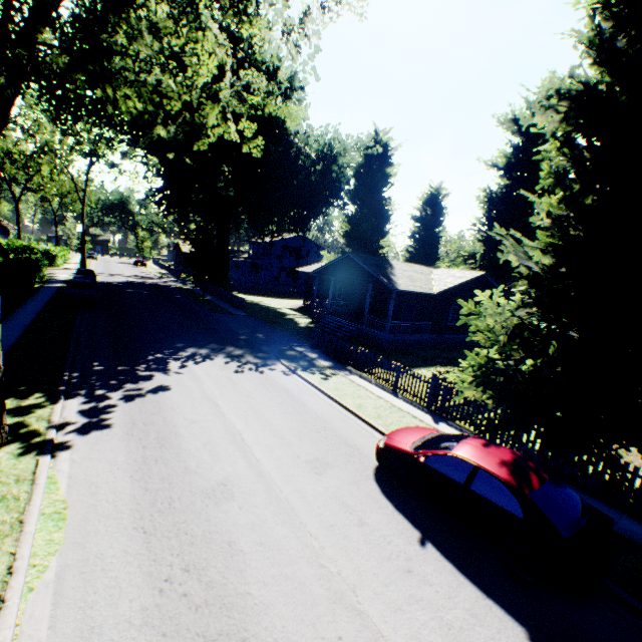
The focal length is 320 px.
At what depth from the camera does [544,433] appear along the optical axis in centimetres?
803

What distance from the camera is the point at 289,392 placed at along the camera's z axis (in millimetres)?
13188

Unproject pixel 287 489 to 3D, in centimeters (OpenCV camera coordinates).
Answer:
(-79, 395, 754)

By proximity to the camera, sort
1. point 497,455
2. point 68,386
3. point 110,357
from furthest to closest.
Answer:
point 110,357
point 68,386
point 497,455

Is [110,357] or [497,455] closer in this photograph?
[497,455]

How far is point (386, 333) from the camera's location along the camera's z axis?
2327 cm

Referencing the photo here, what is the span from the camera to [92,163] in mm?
44312

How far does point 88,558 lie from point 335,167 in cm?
3238

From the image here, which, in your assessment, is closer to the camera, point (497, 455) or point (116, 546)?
point (116, 546)

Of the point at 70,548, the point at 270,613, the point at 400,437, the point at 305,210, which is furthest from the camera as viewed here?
the point at 305,210

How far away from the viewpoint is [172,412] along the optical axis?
10266 mm

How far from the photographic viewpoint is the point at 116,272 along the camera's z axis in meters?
50.7

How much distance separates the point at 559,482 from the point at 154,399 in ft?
37.7

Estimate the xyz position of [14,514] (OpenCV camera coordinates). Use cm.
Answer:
(-551, 347, 577)

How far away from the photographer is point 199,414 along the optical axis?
10375 mm

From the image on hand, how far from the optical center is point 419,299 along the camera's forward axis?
88.6 ft

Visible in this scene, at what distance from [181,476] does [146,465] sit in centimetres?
95

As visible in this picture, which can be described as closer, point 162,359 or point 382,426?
point 382,426

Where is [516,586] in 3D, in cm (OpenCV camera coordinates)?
(357, 485, 587)

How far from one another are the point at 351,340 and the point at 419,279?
7.80 meters

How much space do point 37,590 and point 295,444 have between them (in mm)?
5827

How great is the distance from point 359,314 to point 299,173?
16.4 m

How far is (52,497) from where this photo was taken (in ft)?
21.0
